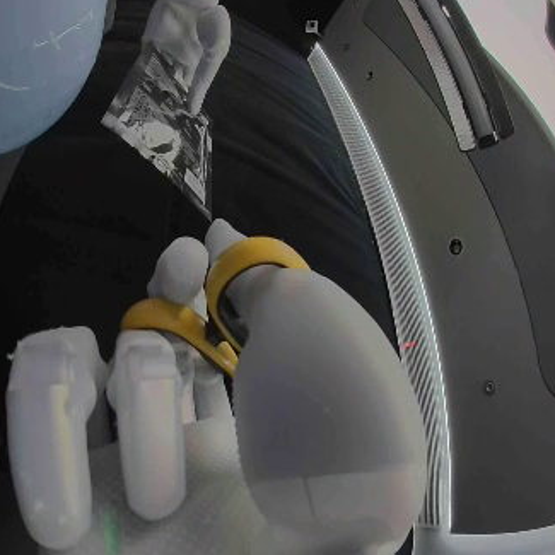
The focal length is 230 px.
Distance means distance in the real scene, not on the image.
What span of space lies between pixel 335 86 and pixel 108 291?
2.215 metres

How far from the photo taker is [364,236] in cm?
143.8

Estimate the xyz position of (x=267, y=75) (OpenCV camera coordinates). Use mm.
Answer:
(-27, -1185, 1472)

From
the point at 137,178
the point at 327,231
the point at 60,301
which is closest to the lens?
the point at 60,301

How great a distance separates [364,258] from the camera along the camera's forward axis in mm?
1348

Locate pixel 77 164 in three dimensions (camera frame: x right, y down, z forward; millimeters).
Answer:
(-636, -326, 539)

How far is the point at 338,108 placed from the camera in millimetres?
1808

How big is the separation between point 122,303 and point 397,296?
1.424 meters

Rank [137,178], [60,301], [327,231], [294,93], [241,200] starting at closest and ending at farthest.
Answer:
1. [60,301]
2. [137,178]
3. [241,200]
4. [327,231]
5. [294,93]

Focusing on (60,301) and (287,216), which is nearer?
(60,301)

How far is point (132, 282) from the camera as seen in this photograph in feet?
1.834

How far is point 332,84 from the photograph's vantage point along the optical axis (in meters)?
1.886

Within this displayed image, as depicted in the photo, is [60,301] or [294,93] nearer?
[60,301]

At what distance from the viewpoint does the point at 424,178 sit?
1.284 m

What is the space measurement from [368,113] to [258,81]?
33.76 inches

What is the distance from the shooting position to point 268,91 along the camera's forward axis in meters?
1.386

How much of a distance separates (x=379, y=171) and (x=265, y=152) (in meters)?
0.881

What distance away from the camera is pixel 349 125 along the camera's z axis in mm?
1724

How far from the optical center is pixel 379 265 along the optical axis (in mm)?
1450

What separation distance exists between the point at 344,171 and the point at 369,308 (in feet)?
2.671

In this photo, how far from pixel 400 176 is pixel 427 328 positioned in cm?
78.3

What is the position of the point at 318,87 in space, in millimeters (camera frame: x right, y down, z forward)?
(450, -1482, 2007)

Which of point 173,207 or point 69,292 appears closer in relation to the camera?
point 69,292
